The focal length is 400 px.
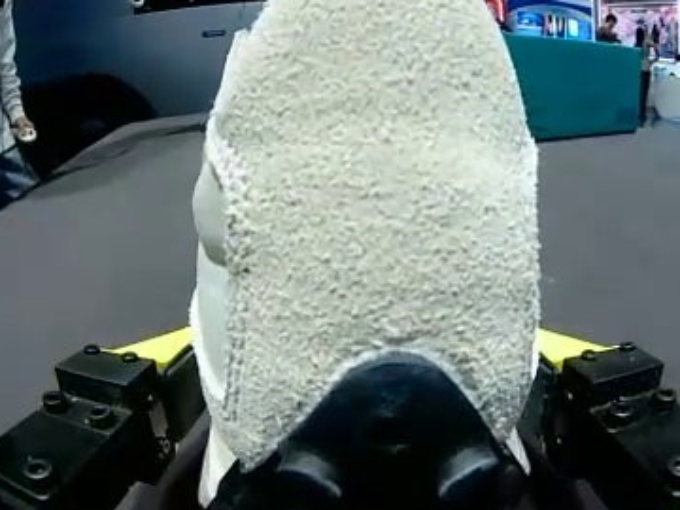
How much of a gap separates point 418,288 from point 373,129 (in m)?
0.026

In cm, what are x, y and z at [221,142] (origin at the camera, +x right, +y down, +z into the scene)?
(-2.0, -1.8, 6.4)

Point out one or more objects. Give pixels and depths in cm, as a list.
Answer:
- shoe [371, 187]: 6.0 cm

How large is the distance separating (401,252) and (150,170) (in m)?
0.460

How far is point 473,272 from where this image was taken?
0.062 meters

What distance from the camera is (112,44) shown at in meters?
2.015

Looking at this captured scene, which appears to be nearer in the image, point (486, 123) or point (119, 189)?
point (486, 123)

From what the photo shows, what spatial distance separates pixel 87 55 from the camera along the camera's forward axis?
1.987m

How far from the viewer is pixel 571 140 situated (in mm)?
460

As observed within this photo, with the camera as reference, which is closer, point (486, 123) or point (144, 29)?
point (486, 123)

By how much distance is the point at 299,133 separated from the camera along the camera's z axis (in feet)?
0.199

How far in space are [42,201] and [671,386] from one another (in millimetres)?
539

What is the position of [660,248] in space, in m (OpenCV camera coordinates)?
(0.206, 0.006, 0.200)

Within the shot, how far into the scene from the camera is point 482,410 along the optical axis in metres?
0.065

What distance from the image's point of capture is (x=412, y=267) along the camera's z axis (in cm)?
6.1

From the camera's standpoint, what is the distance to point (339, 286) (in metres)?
0.061

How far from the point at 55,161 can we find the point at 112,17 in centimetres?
101.7

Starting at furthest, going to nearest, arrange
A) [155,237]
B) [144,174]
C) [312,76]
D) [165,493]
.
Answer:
[144,174], [155,237], [165,493], [312,76]
